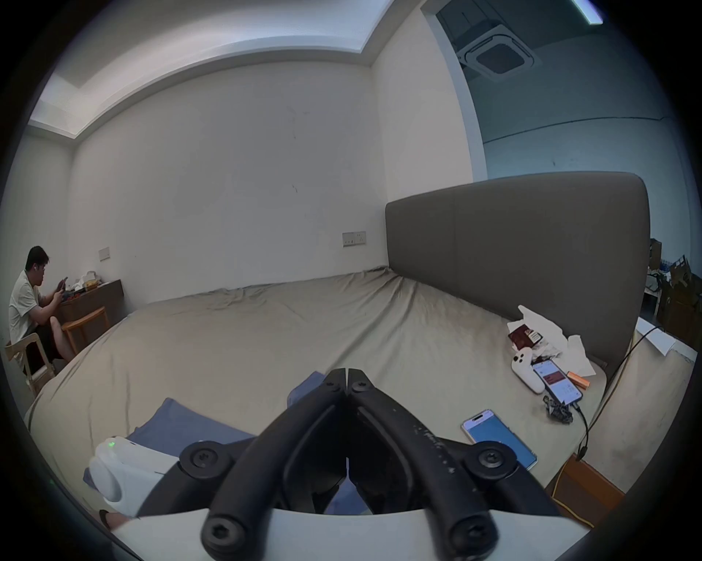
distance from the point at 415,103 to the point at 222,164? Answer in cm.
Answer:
130.7 centimetres
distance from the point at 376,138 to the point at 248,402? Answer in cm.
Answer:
174.1 centimetres
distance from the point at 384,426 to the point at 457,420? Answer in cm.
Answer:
36.6 centimetres
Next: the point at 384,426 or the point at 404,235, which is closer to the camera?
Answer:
the point at 384,426
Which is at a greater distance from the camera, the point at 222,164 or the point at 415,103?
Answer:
the point at 222,164
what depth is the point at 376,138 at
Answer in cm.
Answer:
135.7 centimetres
